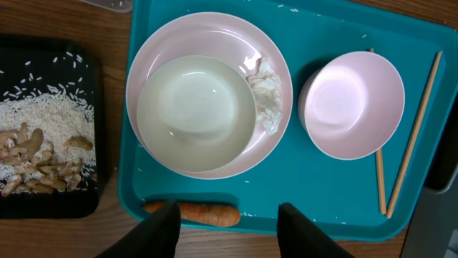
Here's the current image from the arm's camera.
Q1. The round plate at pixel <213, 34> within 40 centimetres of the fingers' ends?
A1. yes

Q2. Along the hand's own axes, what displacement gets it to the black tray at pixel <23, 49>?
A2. 21.9 centimetres left; 4.1 centimetres up; 18.6 centimetres forward

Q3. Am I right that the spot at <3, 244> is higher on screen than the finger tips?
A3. no

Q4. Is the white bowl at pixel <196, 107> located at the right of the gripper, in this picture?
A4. no

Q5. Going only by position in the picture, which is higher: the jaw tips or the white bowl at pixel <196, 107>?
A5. the white bowl at pixel <196, 107>

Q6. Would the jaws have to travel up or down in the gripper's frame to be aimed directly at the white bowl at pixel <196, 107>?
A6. down

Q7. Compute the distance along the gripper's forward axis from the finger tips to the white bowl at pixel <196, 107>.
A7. 18.7 centimetres

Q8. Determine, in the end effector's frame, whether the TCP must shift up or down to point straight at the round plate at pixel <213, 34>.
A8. up

